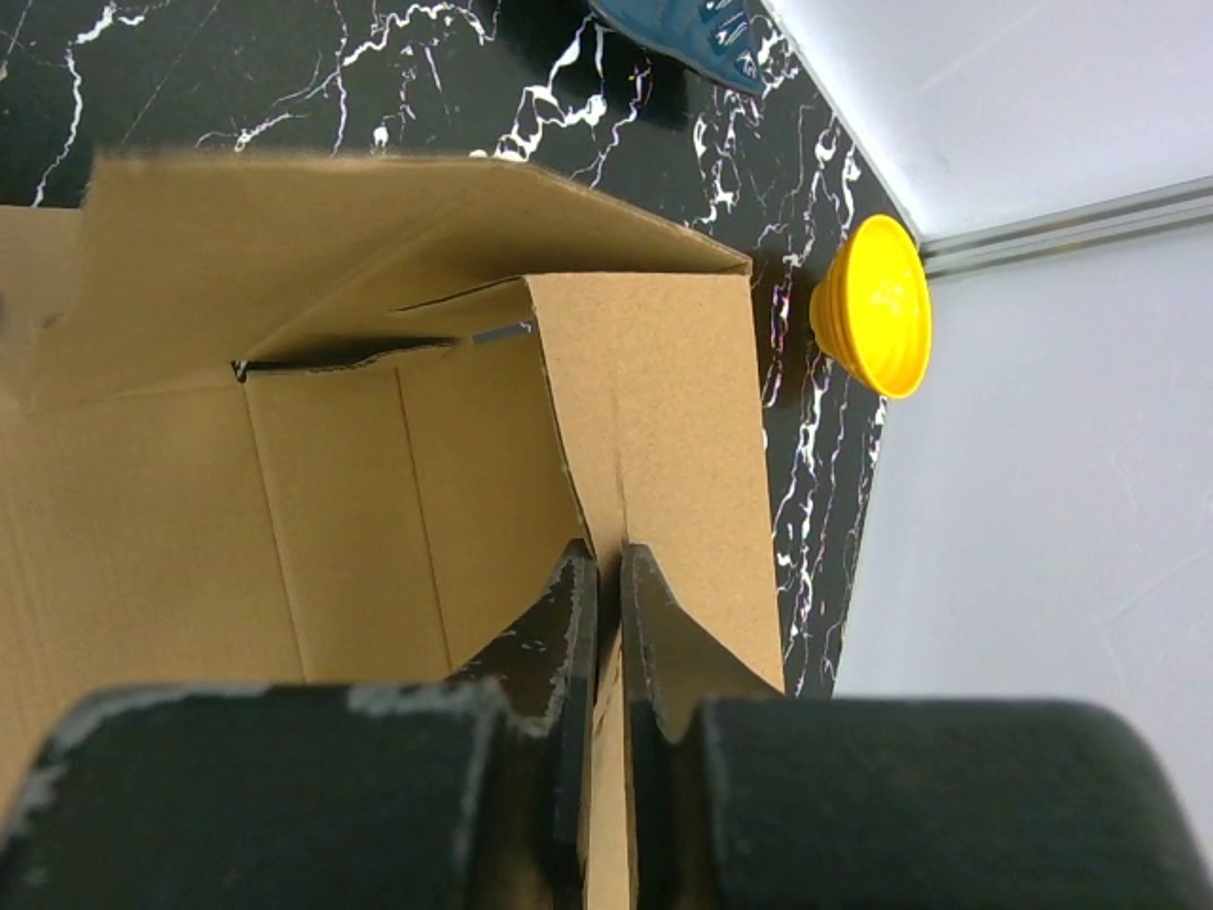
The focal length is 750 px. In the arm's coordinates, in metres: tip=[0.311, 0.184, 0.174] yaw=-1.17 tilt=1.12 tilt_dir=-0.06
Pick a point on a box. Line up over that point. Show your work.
Box: at (323, 408)
Going straight down, the gripper lands at: (300, 542)
Offset right in the image ≈ 0.008 m
Offset up in the image ≈ 0.051 m
Image right, in the arm's axes = (cos(yaw), sin(yaw)) = (cos(-1.17), sin(-1.17)) = (0.390, -0.921)
Image up, in the arm's axes = (-sin(yaw), cos(yaw)) = (0.921, 0.390)
Move = offset right × image right + offset up × image up = 0.008 × (0.390, -0.921) + 0.051 × (0.921, 0.390) = (0.050, 0.013) m
Goal = tip + move = (0.311, 0.184) + (0.050, 0.013) = (0.361, 0.197) m
Distance to move = √(0.050² + 0.013²) = 0.052 m
Lined up before moving (within 0.02 m)? 0.052 ≥ 0.02, so no
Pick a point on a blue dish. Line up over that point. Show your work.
Blue dish: at (702, 33)
Going straight down, the gripper lands at: (300, 542)
Offset right in the image ≈ 0.215 m
Offset up in the image ≈ 0.288 m
Image right, in the arm's axes = (cos(yaw), sin(yaw)) = (cos(-1.17), sin(-1.17)) = (0.390, -0.921)
Image up, in the arm's axes = (-sin(yaw), cos(yaw)) = (0.921, 0.390)
Move = offset right × image right + offset up × image up = 0.215 × (0.390, -0.921) + 0.288 × (0.921, 0.390) = (0.349, -0.086) m
Goal = tip + move = (0.311, 0.184) + (0.349, -0.086) = (0.660, 0.098) m
Distance to move = √(0.349² + (-0.086)²) = 0.359 m
Lined up before moving (within 0.02 m)? 0.359 ≥ 0.02, so no
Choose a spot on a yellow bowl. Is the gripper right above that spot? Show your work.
Yellow bowl: at (869, 311)
Going straight down, the gripper lands at: (300, 542)
Offset right in the image ≈ 0.388 m
Offset up in the image ≈ 0.153 m
Image right, in the arm's axes = (cos(yaw), sin(yaw)) = (cos(-1.17), sin(-1.17)) = (0.390, -0.921)
Image up, in the arm's axes = (-sin(yaw), cos(yaw)) = (0.921, 0.390)
Move = offset right × image right + offset up × image up = 0.388 × (0.390, -0.921) + 0.153 × (0.921, 0.390) = (0.292, -0.298) m
Goal = tip + move = (0.311, 0.184) + (0.292, -0.298) = (0.603, -0.114) m
Distance to move = √(0.292² + (-0.298)²) = 0.417 m
Lined up (within 0.02 m)? 0.417 ≥ 0.02, so no
